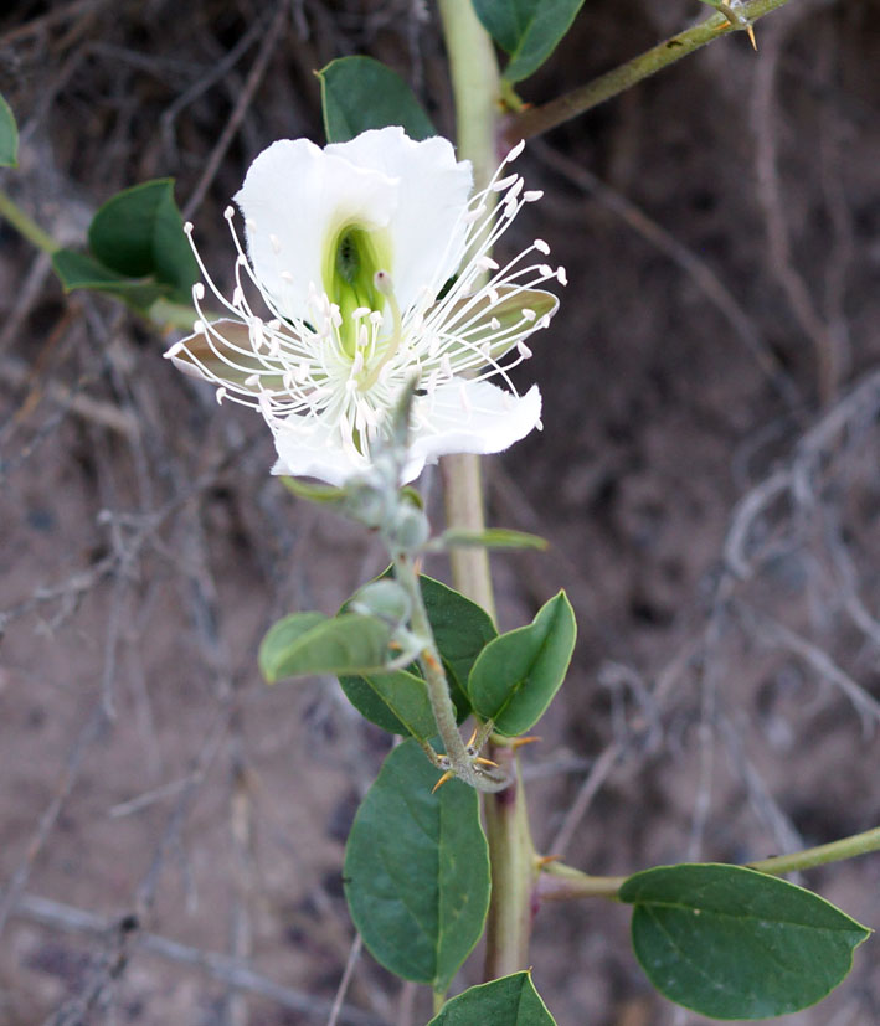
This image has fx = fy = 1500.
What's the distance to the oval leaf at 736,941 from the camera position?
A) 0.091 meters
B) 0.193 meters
B
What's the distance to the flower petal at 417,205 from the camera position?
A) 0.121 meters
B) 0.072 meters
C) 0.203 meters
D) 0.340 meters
C
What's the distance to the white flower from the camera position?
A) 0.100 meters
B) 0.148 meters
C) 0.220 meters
C
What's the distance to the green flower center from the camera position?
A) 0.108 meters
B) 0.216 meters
B
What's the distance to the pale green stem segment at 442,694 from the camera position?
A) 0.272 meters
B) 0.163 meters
B
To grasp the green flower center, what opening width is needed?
0.009 meters
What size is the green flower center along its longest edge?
0.018 meters
